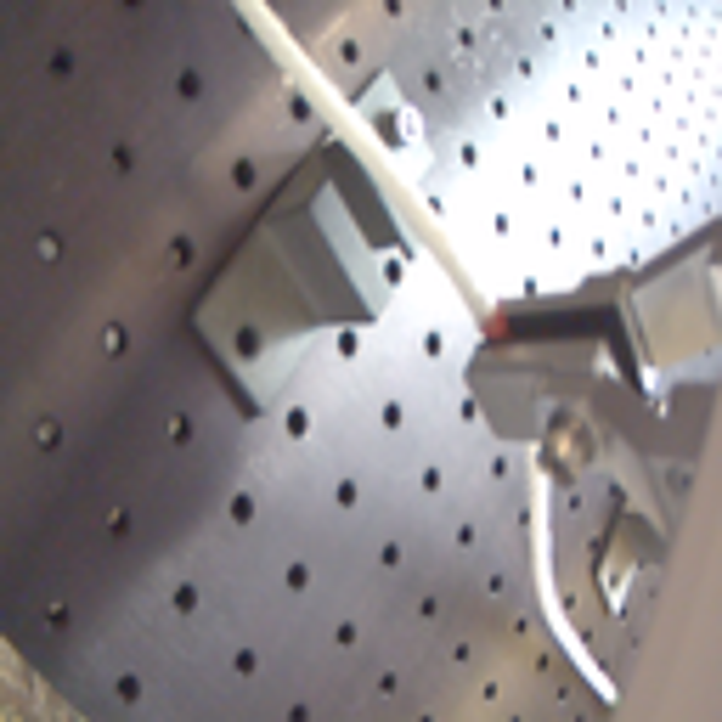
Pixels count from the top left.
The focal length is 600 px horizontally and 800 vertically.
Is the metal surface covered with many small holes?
Yes, the metal surface has rows of small holes all over it.

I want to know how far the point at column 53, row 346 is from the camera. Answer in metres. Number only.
0.132

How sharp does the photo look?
Blurry and low in detail

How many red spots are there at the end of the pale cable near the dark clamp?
One red spot

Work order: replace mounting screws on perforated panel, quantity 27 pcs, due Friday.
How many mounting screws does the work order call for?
The work order calls for 27 mounting screws.

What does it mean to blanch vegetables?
Boil briefly, then cool in ice water

